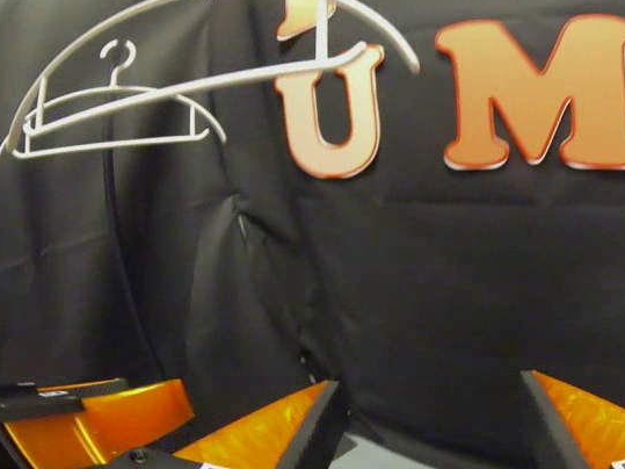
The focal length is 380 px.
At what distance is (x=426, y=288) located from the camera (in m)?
0.79

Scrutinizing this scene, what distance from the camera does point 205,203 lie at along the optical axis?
3.551 ft

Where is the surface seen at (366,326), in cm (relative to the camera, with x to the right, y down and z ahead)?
(13.3, 27.2, 93.9)

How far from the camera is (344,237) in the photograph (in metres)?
0.90

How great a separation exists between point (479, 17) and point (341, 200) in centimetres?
54.8

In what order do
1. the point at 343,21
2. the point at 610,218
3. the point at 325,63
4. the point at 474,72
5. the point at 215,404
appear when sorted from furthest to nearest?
the point at 215,404
the point at 343,21
the point at 474,72
the point at 610,218
the point at 325,63

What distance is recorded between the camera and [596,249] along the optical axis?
1.718 ft

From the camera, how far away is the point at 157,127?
922 millimetres

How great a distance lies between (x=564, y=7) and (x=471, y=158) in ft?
1.28

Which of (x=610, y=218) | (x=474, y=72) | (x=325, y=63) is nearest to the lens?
(x=325, y=63)

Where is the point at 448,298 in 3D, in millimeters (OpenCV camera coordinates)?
(289, 162, 760)

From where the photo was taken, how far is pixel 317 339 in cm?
111.5

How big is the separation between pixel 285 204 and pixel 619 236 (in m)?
0.83

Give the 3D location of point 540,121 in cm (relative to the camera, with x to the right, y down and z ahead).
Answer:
(38.6, -22.9, 53.3)

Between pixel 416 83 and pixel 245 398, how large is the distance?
1.10 m

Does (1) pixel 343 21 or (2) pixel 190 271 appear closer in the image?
(1) pixel 343 21

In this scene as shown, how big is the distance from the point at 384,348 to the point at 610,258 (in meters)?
0.61

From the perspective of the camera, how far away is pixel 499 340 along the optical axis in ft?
2.31

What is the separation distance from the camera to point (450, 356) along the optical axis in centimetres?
80.1

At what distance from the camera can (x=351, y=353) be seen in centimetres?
101.2

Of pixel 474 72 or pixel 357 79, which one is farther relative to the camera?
pixel 357 79

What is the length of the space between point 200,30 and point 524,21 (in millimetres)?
983

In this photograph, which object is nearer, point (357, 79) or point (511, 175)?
point (511, 175)
